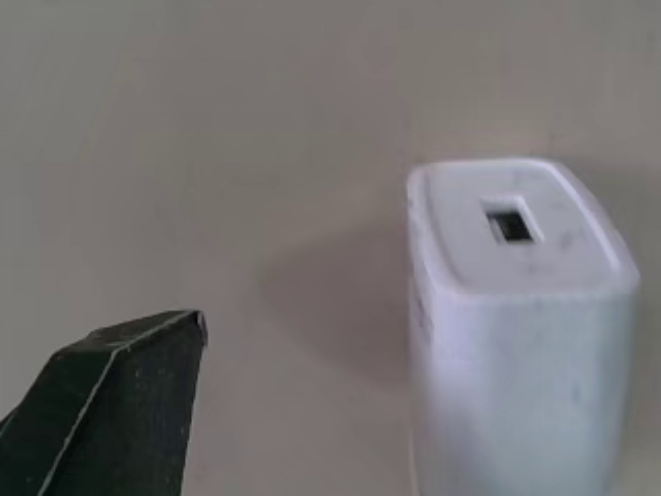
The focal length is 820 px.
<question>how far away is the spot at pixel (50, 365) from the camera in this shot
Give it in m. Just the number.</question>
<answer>0.076</answer>
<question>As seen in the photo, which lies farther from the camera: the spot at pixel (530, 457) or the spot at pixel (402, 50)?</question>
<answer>spot at pixel (402, 50)</answer>
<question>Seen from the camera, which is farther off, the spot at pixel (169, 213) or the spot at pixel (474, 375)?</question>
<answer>spot at pixel (169, 213)</answer>
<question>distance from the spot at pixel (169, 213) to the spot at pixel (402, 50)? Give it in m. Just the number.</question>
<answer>0.041</answer>
